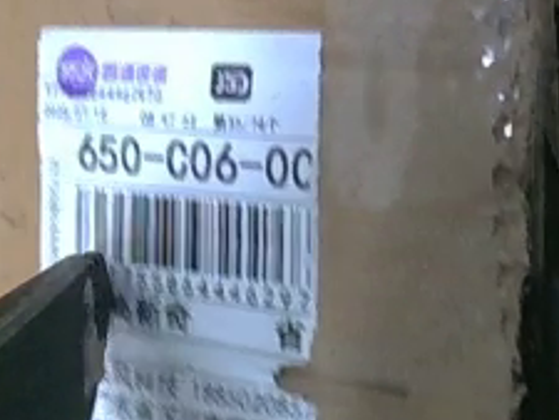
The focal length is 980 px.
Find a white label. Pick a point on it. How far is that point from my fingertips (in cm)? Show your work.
Where the fingertips would meet: at (317, 279), depth ≈ 14.9 cm
White label: at (180, 137), depth ≈ 13.6 cm
Ahead = object depth − fingertip depth = 13.6 − 14.9 = -1.3 cm
Right of the fingertips ≈ -1.9 cm
Down from the fingertips ≈ -2.1 cm
Distance = √(ahead² + right² + down²) = √((-1.3)² + (-1.9)² + (-2.1)²) = 3.1 cm
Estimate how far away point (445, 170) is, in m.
0.12
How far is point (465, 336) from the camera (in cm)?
11.9
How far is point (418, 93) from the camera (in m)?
0.12
